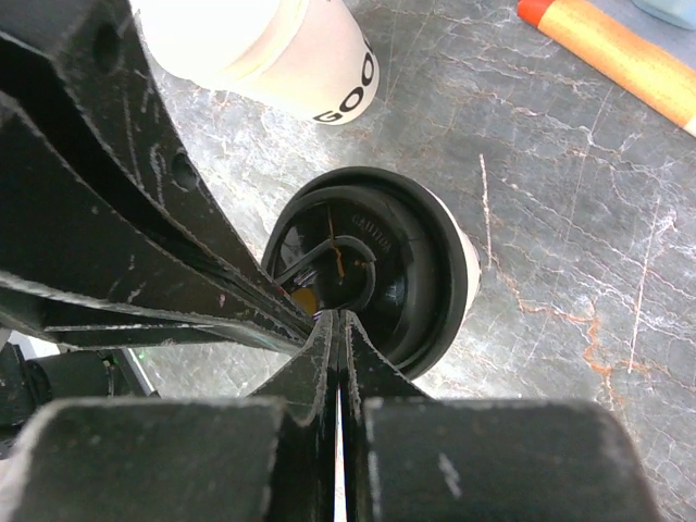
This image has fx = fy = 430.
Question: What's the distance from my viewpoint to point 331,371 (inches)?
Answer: 3.7 inches

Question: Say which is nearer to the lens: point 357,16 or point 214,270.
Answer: point 214,270

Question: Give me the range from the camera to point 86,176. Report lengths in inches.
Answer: 3.0 inches

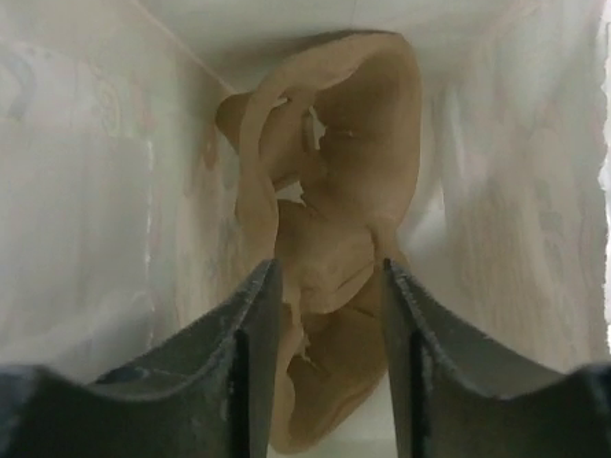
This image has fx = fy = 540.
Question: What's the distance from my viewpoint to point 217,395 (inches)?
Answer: 3.0 inches

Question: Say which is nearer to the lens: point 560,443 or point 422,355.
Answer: point 560,443

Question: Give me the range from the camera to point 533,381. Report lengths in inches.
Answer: 2.8 inches

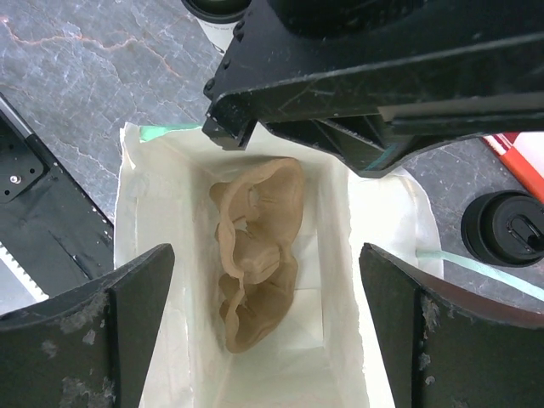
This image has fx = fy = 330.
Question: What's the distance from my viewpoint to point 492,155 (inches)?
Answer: 16.2 inches

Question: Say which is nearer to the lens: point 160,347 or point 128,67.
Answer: point 160,347

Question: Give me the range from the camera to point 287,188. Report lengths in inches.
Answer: 12.0 inches

